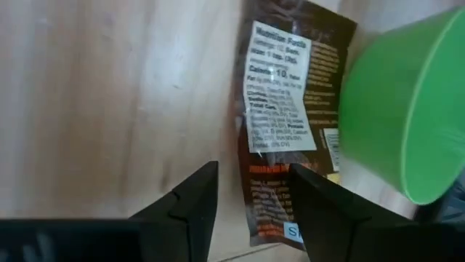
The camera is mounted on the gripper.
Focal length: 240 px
<question>Which side border of the image, left or right, has more space between it and the matt green plastic bowl located at (407, 109)?</question>
<answer>Left.</answer>
<question>Sharing only one half of the picture, left or right, which half would mostly show the matt green plastic bowl located at (407, 109)?</question>
<answer>Right.</answer>
